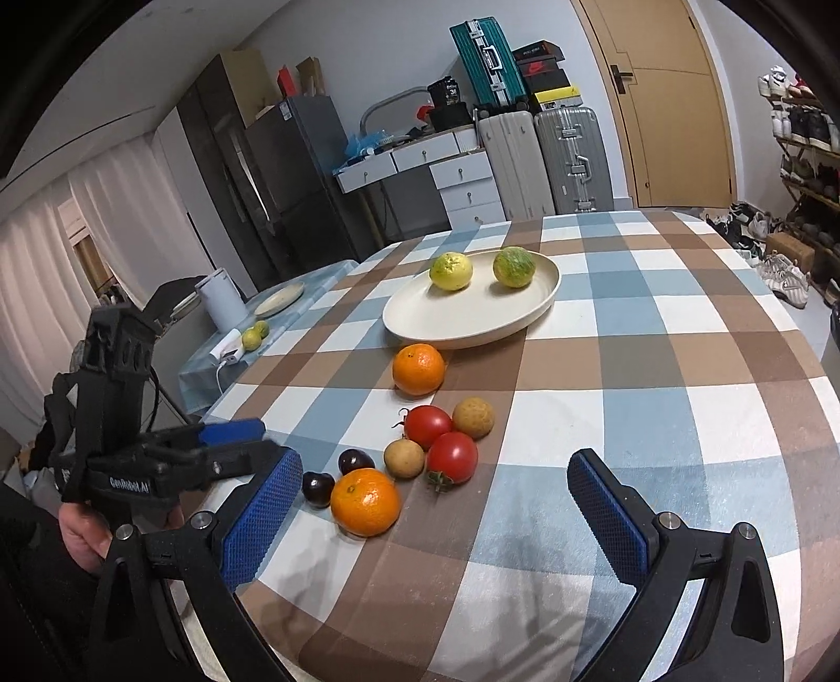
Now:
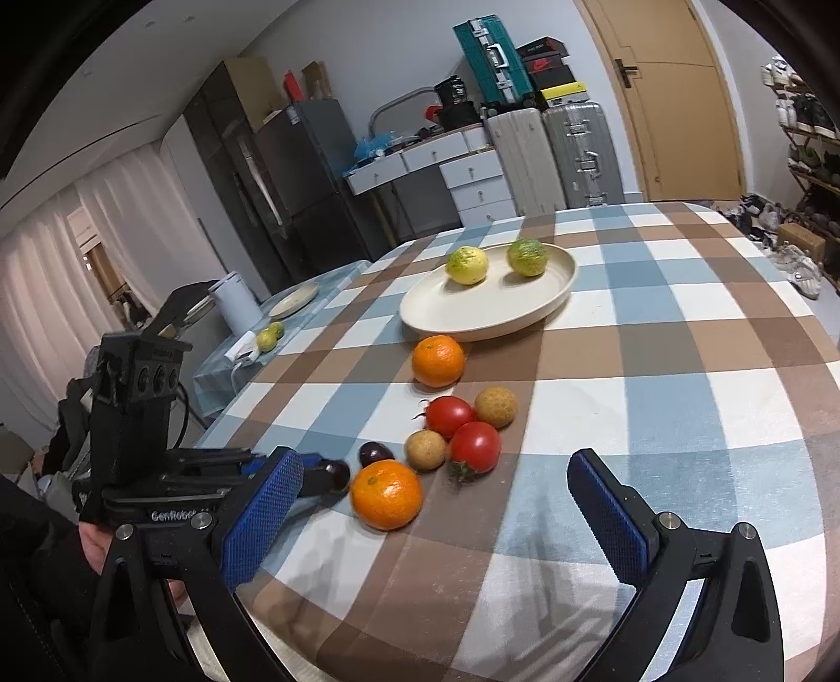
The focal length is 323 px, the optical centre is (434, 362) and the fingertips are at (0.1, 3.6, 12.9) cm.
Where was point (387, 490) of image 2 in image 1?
[365, 498]
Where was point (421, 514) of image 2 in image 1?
[399, 522]
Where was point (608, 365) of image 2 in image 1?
[588, 377]
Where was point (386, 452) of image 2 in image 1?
[366, 460]
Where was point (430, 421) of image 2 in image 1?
[408, 430]
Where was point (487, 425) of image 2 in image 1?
[464, 435]
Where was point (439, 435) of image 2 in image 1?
[417, 445]
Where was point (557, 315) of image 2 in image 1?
[539, 324]
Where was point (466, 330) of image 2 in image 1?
[448, 339]
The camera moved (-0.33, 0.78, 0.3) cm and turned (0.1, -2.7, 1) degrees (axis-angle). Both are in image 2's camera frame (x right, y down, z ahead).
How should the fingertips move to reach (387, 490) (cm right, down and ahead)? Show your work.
In image 1: (365, 498)
Lens distortion: small
Corrected for the turn = (365, 498) rotated by (-0.1, 2.7, -1) degrees = (383, 499)
Shift in y = 499 - 490 = 9 px, too small to triangulate
Depth by eye ≈ 16.7 cm
Right of the camera ≈ -2.6 cm
Down from the camera ≈ 7.0 cm
Offset = (right, down, depth) - fingertips = (-2.6, 7.0, 16.7) - (0.1, 3.6, 12.9) = (-2.7, 3.4, 3.8) cm
Between the fingers? no
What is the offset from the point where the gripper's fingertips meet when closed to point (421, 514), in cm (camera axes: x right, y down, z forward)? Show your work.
In image 1: (399, 522)
Lens distortion: small
Corrected for the turn = (399, 522) rotated by (-0.1, 2.7, -1) degrees = (417, 523)
Shift in y = 523 - 514 = 9 px, too small to triangulate
Depth by eye ≈ 18.4 cm
Right of the camera ≈ -0.8 cm
Down from the camera ≈ 9.4 cm
Offset = (right, down, depth) - fingertips = (-0.8, 9.4, 18.4) - (0.1, 3.6, 12.9) = (-0.9, 5.8, 5.5) cm
Between the fingers? no
